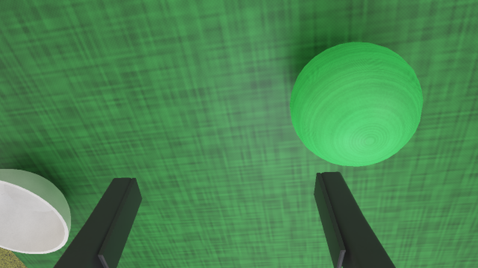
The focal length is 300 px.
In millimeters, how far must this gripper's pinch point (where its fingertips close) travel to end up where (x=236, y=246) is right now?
206

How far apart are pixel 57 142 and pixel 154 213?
0.11 m

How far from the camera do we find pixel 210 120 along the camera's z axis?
0.745 ft

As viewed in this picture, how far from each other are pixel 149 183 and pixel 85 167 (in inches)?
2.20

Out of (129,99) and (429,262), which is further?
(429,262)

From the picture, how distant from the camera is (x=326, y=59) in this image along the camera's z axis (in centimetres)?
15.5

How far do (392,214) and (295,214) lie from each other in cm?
8.7

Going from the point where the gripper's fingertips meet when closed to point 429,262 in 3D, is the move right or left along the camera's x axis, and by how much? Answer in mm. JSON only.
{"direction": "right", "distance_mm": 200}

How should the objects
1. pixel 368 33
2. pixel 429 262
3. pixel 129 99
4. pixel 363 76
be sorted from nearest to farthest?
pixel 363 76
pixel 368 33
pixel 129 99
pixel 429 262

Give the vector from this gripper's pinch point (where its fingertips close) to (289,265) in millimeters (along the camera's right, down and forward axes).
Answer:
(60, 120, 198)

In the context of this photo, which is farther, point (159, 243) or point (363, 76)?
point (159, 243)

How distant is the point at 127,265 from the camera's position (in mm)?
346

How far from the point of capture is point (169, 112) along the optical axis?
0.23 meters

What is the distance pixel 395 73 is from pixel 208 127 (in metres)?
0.13

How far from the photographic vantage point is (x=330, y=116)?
14.7 cm

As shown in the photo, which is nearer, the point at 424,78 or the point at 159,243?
the point at 424,78

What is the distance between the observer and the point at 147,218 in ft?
0.97

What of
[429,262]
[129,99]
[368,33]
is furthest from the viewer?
[429,262]

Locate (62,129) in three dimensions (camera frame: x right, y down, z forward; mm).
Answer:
(-140, -4, 240)

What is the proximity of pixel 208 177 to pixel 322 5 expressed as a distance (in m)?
0.16

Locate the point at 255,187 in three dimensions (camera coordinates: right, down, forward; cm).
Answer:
(1.5, 4.7, 26.4)

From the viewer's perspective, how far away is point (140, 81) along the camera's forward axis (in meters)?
0.21

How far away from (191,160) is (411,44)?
6.97 inches

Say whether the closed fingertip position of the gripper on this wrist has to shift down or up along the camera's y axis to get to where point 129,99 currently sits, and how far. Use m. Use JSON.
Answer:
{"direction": "up", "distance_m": 0.048}

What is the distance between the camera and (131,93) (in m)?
0.22

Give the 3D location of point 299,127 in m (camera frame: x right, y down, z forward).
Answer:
(0.033, -0.003, 0.166)

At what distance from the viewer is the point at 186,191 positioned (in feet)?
0.89
